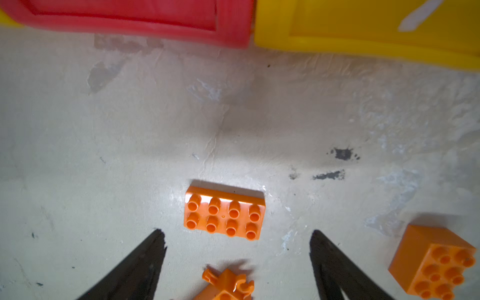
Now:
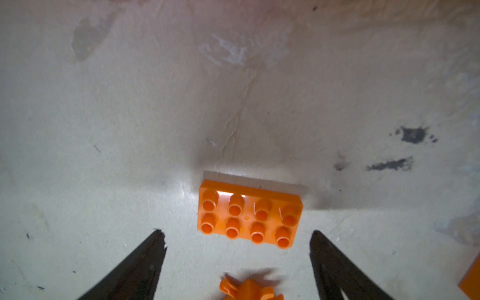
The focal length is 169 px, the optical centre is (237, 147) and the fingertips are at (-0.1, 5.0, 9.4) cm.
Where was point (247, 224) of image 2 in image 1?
[224, 221]
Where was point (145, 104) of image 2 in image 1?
[144, 126]
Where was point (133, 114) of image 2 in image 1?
[134, 134]
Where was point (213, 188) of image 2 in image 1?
[197, 192]
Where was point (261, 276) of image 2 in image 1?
[236, 266]
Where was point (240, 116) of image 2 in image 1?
[218, 137]
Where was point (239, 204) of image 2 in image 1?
[216, 205]
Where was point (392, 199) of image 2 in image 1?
[333, 201]
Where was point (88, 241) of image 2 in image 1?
[89, 239]
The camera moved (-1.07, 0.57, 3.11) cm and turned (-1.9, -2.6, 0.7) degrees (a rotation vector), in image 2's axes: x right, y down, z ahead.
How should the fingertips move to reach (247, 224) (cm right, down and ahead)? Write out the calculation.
Same point in image 1: (224, 221)
Lens distortion: small, but non-square pixels can throw off triangulation
Estimated depth ≈ 10.9 cm
Right of the camera ≈ 0.7 cm
Down from the camera ≈ 4.6 cm
Offset = (right, down, depth) − fingertips = (0.7, 4.6, 10.9) − (-0.1, 5.0, 9.4) = (0.8, -0.4, 1.5) cm
Would the fingertips close on that exact spot? maybe
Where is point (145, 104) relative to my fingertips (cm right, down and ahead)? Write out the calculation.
Same point in image 1: (144, 126)
Lens distortion: small
With the camera's turn undone = (144, 126) rotated by (1.9, 2.6, -0.7) degrees = (153, 122)
Shift in y = 122 − 104 = 18 px
Pixels from centre = 122 − 147 = -25 px
Depth = (focal length × move down − pixels from centre × move ahead) ÷ shift = (169 × 0.57 − (-25) × 3.11) ÷ 18 = (96.33 − (-77.75)) ÷ 18 = 174.08 ÷ 18 = 9.7 cm
Right of the camera ≈ -5.2 cm
Down from the camera ≈ -2.3 cm
Offset = (right, down, depth) − fingertips = (-5.2, -2.3, 9.7) − (-0.1, 5.0, 9.4) = (-5.1, -7.3, 0.3) cm
Would the fingertips close on that exact spot? no
